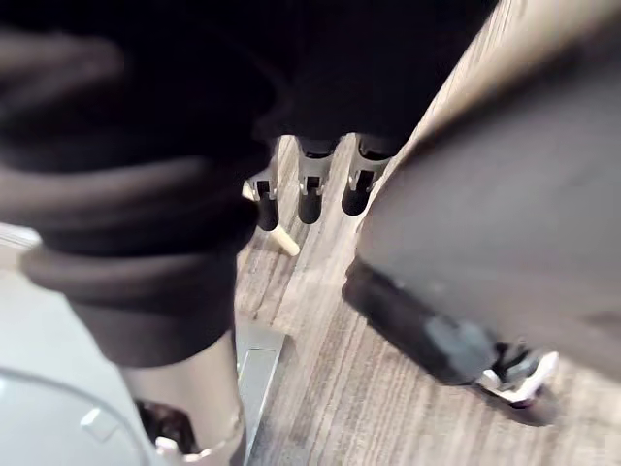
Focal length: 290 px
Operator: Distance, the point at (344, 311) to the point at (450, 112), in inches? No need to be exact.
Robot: 17 in
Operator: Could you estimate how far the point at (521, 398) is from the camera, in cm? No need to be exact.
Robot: 35 cm
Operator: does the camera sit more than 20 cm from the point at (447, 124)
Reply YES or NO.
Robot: NO
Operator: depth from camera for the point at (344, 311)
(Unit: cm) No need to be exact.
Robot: 49 cm
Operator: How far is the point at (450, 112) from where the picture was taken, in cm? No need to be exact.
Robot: 8 cm
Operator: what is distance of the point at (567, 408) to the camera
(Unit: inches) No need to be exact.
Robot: 14 in
